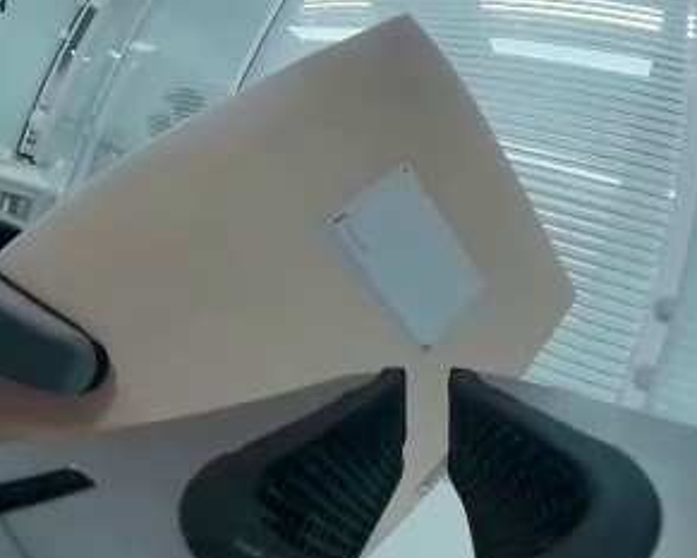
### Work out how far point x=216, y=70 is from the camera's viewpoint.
101.9 centimeters.

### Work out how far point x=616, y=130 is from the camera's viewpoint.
46.9 centimeters.

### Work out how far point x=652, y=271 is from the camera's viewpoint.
44.4 centimeters.

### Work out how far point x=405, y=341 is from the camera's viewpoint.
18.6 centimeters.

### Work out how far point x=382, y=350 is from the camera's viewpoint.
18.2 centimeters.

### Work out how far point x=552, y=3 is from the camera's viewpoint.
51.8 centimeters.

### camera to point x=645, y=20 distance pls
41.9 centimeters.

